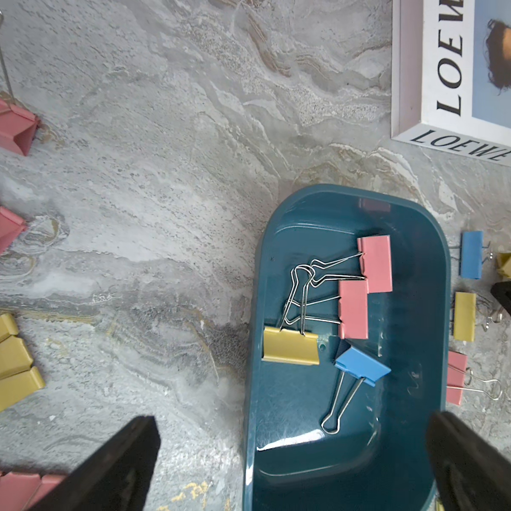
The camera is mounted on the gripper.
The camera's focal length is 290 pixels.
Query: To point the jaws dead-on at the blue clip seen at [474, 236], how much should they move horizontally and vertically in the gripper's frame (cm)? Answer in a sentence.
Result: The sideways and vertical offset from the gripper's axis to the blue clip seen at [474, 236] is 20cm to the right and 3cm down.
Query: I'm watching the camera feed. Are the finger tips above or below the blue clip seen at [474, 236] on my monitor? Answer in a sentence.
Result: The finger tips appear below the blue clip seen at [474, 236] in the shot.
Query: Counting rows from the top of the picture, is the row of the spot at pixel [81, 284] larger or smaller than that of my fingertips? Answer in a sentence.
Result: The row number is smaller for the spot at pixel [81, 284].
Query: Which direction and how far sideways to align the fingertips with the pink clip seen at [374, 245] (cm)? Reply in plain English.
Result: 8cm to the right to line up with the pink clip seen at [374, 245].
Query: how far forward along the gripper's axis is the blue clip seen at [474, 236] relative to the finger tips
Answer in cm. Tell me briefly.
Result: Roughly 24cm.
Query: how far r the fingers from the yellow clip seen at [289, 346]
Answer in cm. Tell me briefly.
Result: About 15cm straight-line.
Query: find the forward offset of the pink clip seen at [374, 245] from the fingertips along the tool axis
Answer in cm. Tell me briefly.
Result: About 18cm, forward only.
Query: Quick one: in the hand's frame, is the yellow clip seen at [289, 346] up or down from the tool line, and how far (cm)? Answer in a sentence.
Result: The TCP, moving up or down in the tool frame to center on the yellow clip seen at [289, 346], needs to go 8cm down.
